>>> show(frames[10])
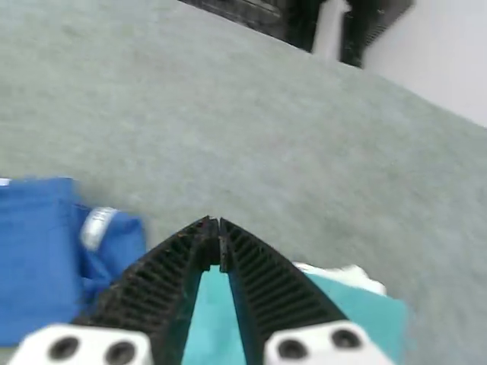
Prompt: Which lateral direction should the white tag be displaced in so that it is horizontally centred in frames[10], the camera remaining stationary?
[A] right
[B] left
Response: A

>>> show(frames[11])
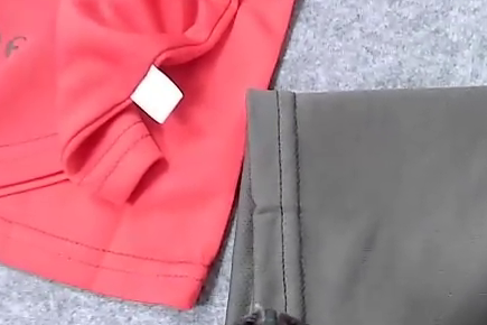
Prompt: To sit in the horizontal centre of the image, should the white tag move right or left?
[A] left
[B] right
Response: B

